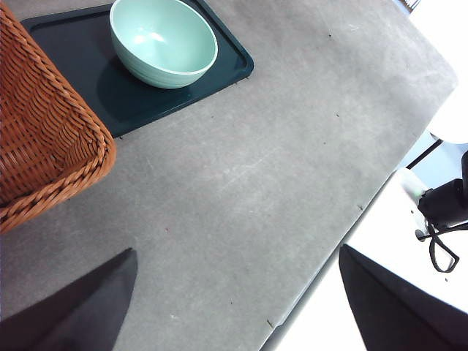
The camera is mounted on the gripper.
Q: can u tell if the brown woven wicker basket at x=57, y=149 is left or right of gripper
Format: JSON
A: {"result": "left"}
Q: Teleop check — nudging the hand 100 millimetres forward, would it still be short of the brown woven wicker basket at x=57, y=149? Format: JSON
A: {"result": true}
